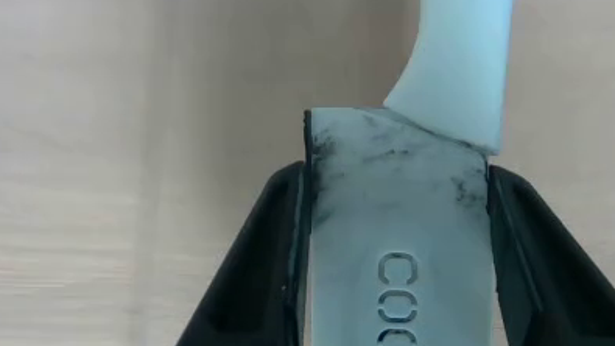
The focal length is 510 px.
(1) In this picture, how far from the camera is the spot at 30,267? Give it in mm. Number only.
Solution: 236
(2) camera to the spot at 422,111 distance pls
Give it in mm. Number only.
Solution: 131
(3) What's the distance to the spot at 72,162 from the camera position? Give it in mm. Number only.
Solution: 243
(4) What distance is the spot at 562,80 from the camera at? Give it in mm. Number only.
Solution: 221
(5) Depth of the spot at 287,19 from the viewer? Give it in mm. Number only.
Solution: 244
